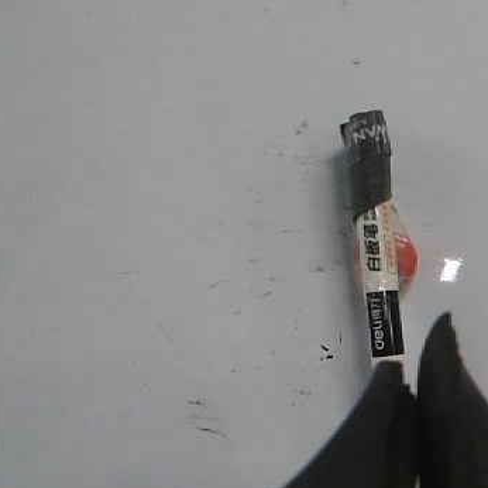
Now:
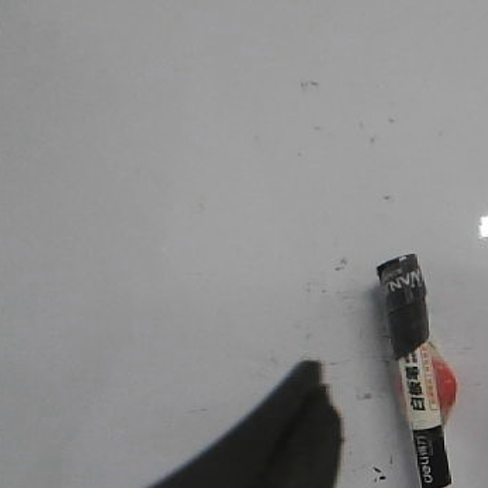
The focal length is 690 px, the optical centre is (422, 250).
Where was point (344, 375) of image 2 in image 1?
[296, 245]
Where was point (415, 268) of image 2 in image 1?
[381, 123]
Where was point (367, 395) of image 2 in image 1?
[319, 268]
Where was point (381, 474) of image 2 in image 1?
[328, 353]
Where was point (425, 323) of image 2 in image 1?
[388, 181]
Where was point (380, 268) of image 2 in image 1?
[343, 125]
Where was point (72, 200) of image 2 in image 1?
[16, 37]
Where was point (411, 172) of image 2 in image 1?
[383, 38]
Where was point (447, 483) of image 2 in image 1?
[400, 352]
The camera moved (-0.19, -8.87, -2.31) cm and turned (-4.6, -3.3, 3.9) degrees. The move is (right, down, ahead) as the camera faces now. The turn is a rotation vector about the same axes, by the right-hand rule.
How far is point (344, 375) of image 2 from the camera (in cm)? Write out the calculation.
Match in image 1: (296, 245)
Lens distortion: small
Without the rotation = (296, 245) rotated by (4.6, 3.3, -3.9) degrees = (334, 197)
Disparity in y = 197 − 375 = -178 px
Pixels from centre = 197 − 250 = -53 px
Depth = (focal length × move down − pixels from centre × move ahead) ÷ disparity = (690 × (-8.87) − (-53) × (-2.31)) ÷ (-178) = (-6120.3 − 122.43) ÷ (-178) = -6242.73 ÷ (-178) = 35.1 cm
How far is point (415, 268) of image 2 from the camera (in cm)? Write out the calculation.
Match in image 1: (381, 123)
Lens distortion: small
Without the rotation = (381, 123) rotated by (4.6, 3.3, -3.9) degrees = (410, 67)
Disparity in y = 67 − 268 = -201 px
Pixels from centre = 67 − 250 = -183 px
Depth = (focal length × move down − pixels from centre × move ahead) ÷ disparity = (690 × (-8.87) − (-183) × (-2.31)) ÷ (-201) = (-6120.3 − 422.73) ÷ (-201) = -6543.03 ÷ (-201) = 32.6 cm
